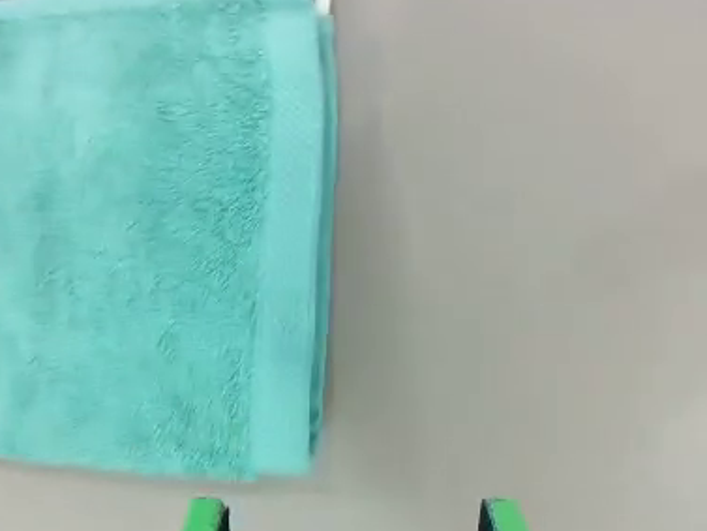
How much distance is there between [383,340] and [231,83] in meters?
0.10

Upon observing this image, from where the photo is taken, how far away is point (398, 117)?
0.763 ft

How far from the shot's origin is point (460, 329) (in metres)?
0.24

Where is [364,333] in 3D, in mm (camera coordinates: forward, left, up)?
(240, -4, -24)

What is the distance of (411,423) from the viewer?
245mm

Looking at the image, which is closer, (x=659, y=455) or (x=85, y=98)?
(x=85, y=98)

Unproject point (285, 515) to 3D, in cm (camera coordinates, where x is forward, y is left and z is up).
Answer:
(24.8, 2.6, -9.6)

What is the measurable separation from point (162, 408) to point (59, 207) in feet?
0.28

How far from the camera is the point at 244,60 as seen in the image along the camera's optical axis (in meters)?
0.23

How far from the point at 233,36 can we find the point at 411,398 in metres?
0.14

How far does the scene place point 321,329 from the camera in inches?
9.29

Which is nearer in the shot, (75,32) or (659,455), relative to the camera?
(75,32)

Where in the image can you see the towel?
(36, 222)

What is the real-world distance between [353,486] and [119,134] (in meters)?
0.16

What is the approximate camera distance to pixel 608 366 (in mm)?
243

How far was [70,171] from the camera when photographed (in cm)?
23.1

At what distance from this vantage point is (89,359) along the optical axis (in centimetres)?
23.8
